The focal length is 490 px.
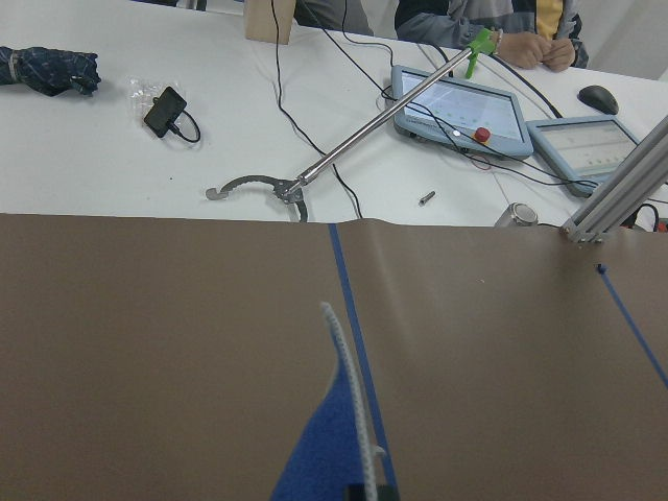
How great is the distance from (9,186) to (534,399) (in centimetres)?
73.1

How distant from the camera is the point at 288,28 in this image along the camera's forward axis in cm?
104.0

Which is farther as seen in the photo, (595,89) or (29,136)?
(595,89)

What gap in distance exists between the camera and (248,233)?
23.17 inches

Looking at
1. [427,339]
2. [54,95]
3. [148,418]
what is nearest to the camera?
[148,418]

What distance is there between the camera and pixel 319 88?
3.273 feet

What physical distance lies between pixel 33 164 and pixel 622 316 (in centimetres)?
85.7

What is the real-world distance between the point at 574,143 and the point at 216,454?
3.240ft

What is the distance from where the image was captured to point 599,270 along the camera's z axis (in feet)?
2.322

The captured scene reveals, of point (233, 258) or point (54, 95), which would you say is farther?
point (54, 95)

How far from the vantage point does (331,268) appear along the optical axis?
588mm

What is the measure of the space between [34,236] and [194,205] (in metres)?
0.245

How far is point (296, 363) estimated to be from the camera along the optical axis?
502 millimetres

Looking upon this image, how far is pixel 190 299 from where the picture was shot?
516 mm

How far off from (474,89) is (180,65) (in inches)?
24.91

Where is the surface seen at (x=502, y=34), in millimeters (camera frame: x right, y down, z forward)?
(441, -574, 1273)

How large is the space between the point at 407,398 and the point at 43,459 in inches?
13.23

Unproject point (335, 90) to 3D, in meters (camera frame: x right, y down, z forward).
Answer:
(0.002, -0.339, 1.009)

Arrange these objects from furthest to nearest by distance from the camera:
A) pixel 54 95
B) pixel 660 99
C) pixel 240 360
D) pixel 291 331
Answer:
pixel 660 99
pixel 54 95
pixel 291 331
pixel 240 360

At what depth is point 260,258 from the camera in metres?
0.571

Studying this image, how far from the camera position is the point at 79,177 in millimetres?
706

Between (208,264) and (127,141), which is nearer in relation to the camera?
(208,264)

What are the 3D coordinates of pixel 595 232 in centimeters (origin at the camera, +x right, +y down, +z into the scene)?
(38.4, -3.1, 71.5)
